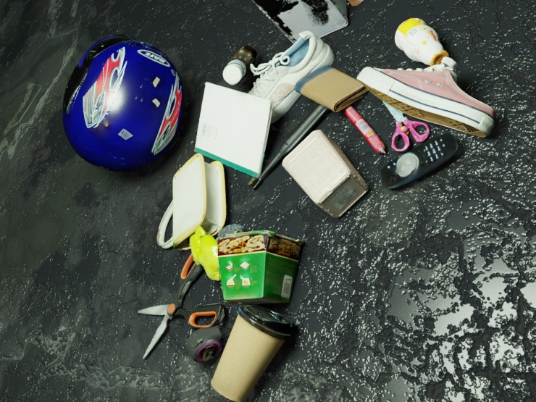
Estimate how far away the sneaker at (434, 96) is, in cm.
106.3
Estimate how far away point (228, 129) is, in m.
1.305
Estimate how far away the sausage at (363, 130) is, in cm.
116.1
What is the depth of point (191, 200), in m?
1.259
